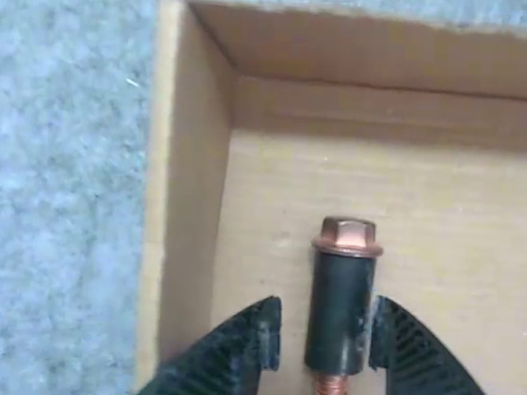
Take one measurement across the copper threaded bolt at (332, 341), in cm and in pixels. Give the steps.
True size ≈ 1.6 cm
Edge pixels: (307, 340), (363, 343)
Size in pixels = √((363 - 307)² + (343 - 340)²) = 56 px
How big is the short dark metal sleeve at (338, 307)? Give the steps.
True size ≈ 3.4 cm
Edge pixels: (331, 374), (345, 256)
Size in pixels = √((345 - 331)² + (374 - 256)²) = 119 px
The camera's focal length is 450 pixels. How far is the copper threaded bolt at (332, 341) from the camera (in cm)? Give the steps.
Depth = focal length · true size / size in pixels = 450 · 1.6 / 56 = 12.9 cm
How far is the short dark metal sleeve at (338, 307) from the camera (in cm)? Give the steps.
Depth = focal length · true size / size in pixels = 450 · 3.4 / 119 = 12.9 cm
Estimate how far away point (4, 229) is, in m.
0.14
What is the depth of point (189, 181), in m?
0.10
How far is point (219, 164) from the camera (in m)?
0.13
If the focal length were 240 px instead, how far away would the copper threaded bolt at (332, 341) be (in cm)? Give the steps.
Depth = focal length · true size / size in pixels = 240 · 1.6 / 56 = 6.9 cm
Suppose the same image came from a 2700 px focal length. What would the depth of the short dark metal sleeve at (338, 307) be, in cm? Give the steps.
Depth = focal length · true size / size in pixels = 2700 · 3.4 / 119 = 77.1 cm
